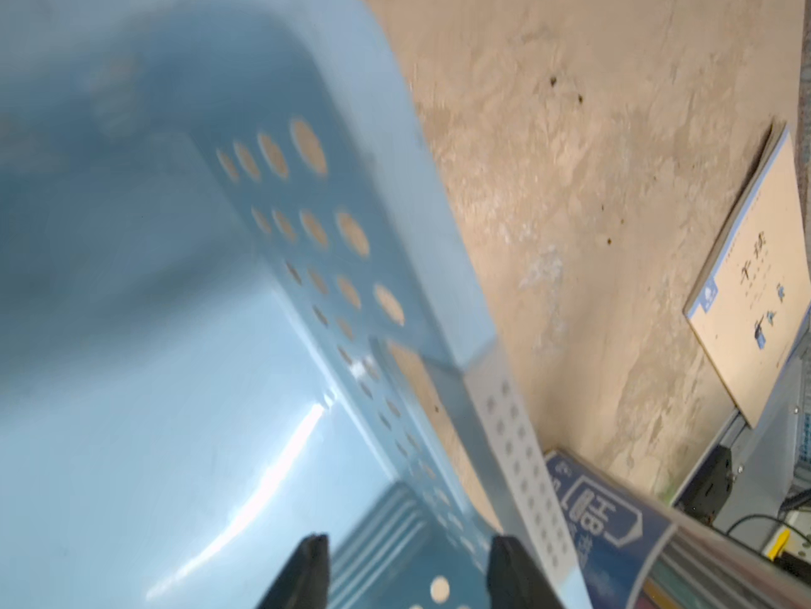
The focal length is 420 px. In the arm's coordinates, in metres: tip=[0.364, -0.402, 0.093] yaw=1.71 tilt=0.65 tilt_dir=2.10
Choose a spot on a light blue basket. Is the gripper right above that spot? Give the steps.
Light blue basket: at (119, 396)
Where the gripper would land: (304, 432)
Gap right in the image ≈ -0.051 m
Gap up in the image ≈ 0.025 m
Image right, in the arm's axes = (cos(yaw), sin(yaw)) = (cos(1.71), sin(1.71)) = (-0.139, 0.990)
Image up, in the arm's axes = (-sin(yaw), cos(yaw)) = (-0.990, -0.139)
Move = gap right × image right + gap up × image up = -0.051 × (-0.139, 0.990) + 0.025 × (-0.990, -0.139) = (-0.018, -0.054) m
Goal = tip + move = (0.364, -0.402) + (-0.018, -0.054) = (0.346, -0.456) m
Length of the move = √((-0.018)² + (-0.054)²) = 0.057 m
Lined up (within 0.02 m)? 0.057 ≥ 0.02, so no
